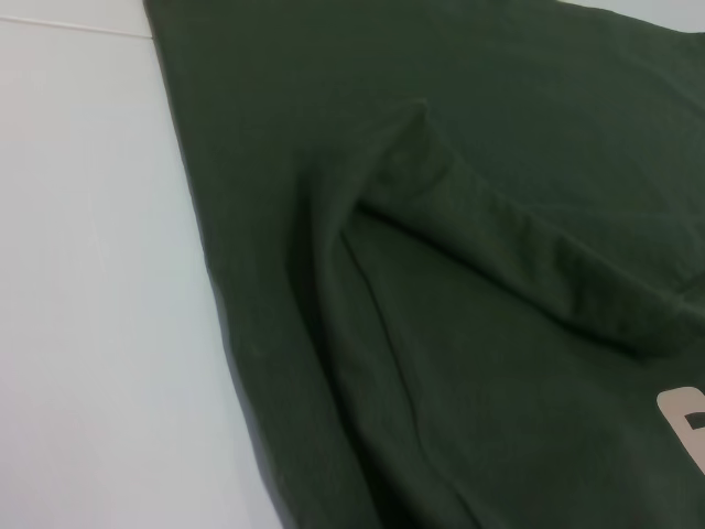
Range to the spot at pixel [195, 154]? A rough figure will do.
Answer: Around 11 inches.
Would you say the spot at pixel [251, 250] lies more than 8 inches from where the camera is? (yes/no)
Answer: yes
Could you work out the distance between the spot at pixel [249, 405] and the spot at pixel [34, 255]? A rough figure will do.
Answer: About 3 inches, straight-line.
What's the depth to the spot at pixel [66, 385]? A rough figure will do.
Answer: 8 inches from the camera.
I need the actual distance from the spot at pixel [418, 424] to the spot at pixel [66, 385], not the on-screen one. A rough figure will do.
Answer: 5 inches
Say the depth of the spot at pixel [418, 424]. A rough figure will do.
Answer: Estimated at 9 inches.
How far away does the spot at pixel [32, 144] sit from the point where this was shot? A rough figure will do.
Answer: 10 inches or so.
